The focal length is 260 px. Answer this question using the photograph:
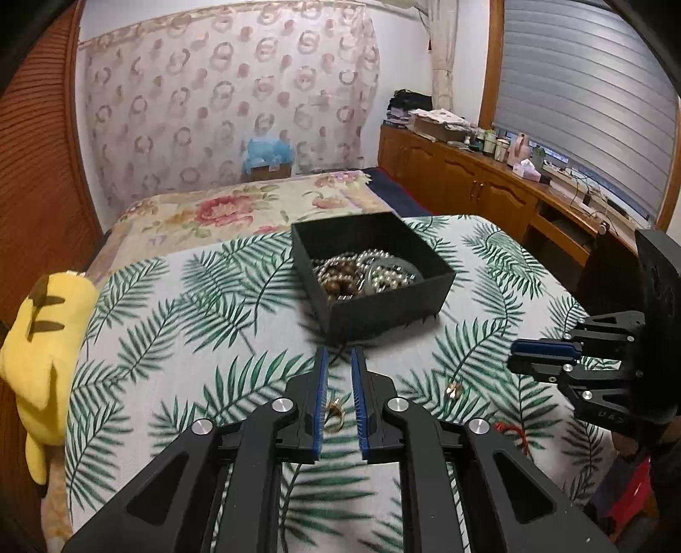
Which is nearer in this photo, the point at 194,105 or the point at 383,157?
the point at 194,105

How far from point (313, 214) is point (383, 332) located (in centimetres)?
87.1

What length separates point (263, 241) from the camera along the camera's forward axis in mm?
344

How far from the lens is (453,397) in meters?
0.197

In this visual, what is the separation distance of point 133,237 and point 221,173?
118.1cm

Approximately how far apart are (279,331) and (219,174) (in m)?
1.973

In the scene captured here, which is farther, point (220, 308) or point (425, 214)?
point (425, 214)

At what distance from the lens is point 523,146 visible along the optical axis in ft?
3.646

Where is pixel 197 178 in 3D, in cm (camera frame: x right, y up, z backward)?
(-110.3, 85.4, -167.1)

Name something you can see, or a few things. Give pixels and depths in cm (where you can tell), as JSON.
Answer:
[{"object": "red cord", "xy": [518, 430]}, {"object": "yellow plush toy", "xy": [41, 340]}, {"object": "floral bed", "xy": [238, 209], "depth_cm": 103.9}, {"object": "black open box", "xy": [385, 302], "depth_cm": 21.4}, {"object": "gold ring", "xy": [335, 411]}]

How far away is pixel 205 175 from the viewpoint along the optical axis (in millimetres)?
1694

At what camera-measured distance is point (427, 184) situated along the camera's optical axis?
1.701 m

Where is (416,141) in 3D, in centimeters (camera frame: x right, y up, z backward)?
(56.4, 110.7, -166.7)

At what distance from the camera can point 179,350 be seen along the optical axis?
0.693 ft

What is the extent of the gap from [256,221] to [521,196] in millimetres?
1284

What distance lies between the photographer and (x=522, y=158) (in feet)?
3.783

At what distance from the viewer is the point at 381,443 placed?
68 millimetres

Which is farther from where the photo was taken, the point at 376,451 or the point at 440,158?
the point at 440,158
